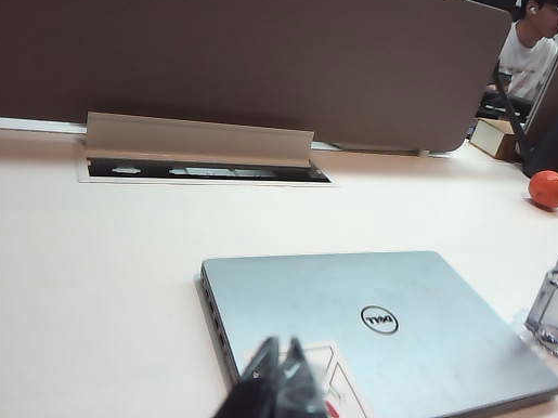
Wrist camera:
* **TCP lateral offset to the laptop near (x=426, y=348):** right: 10.1cm
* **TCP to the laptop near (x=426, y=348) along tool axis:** 27.5cm
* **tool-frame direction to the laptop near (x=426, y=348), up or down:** down
